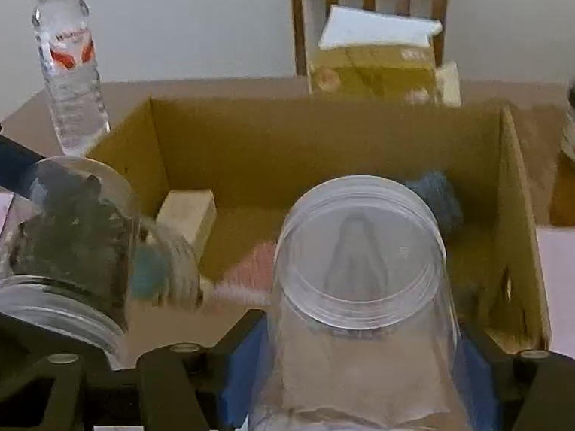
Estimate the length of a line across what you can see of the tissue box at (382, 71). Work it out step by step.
Physical size ≈ 12.9 cm
Edge pixels: (310, 66), (435, 75)
Size in pixels = √((435 − 310)² + (75 − 66)²) = 125 px
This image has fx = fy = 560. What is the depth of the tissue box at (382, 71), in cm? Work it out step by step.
Distance from the camera = focal length × physical size ÷ size in pixels = 560 × 12.9 ÷ 125 = 57.8 cm
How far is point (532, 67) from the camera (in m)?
1.352
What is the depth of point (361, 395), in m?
0.104
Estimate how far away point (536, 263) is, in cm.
25.4
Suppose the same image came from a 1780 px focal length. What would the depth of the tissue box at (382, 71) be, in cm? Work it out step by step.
Distance from the camera = focal length × physical size ÷ size in pixels = 1780 × 12.9 ÷ 125 = 183.7 cm
